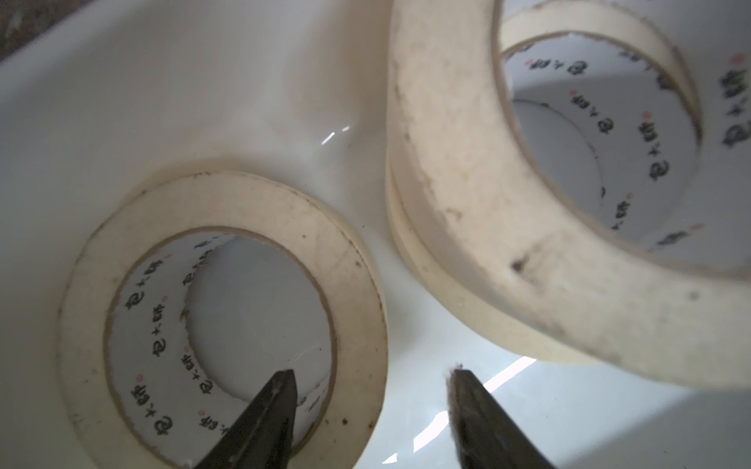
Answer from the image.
1. In the photo, does the roll at pixel 152,412 appear to the left of the hand?
[1] Yes [2] No
1
2. Measure how far the roll at pixel 152,412 sits above or below the gripper's centerline in the wrist view. I need it in centimetres.
1 cm down
